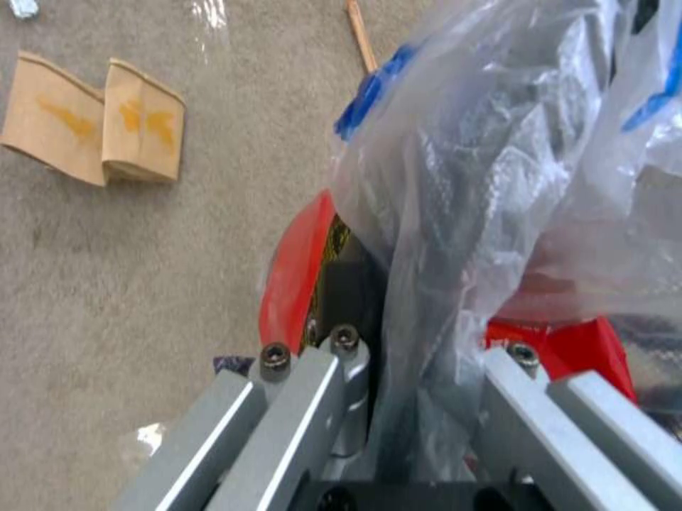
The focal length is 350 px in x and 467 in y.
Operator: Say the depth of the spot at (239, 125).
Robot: 437 millimeters
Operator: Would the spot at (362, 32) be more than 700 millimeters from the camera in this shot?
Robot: nope
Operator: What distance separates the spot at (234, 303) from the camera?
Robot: 411 millimeters
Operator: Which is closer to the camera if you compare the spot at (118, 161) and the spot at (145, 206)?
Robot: the spot at (118, 161)
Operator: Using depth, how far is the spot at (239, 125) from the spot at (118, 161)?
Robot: 151 millimeters
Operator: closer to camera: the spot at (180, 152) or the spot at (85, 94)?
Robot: the spot at (85, 94)
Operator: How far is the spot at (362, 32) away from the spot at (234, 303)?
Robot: 336 millimeters
